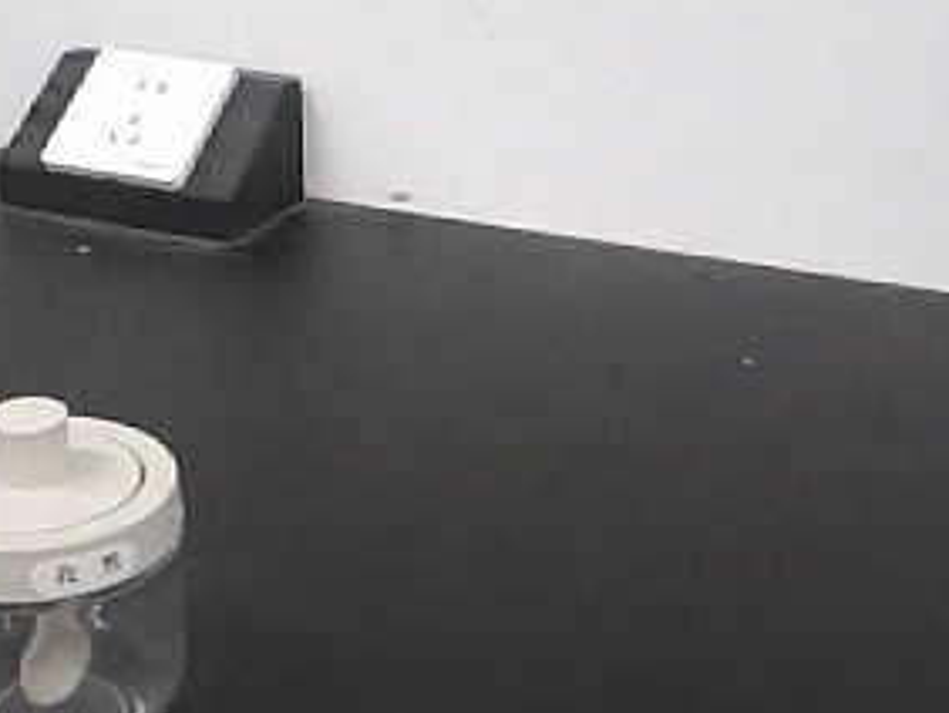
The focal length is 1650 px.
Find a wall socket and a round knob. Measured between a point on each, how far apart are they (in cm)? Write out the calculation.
Wall socket: pixel (143, 112), depth ≈ 89.2 cm
Round knob: pixel (31, 455), depth ≈ 44.7 cm
Offset in the image plane ≈ 19.1 cm
Depth offset = 89.2 - 44.7 = 44.5 cm
Total distance = sqrt(offset in the image plane^2 + depth offset^2) = sqrt(19.1^2 + 44.5^2) = 48.4 cm
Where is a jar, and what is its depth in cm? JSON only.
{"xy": [38, 522], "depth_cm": 43.8}
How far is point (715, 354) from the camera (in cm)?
74.2
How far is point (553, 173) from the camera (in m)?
0.872
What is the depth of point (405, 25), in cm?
86.9
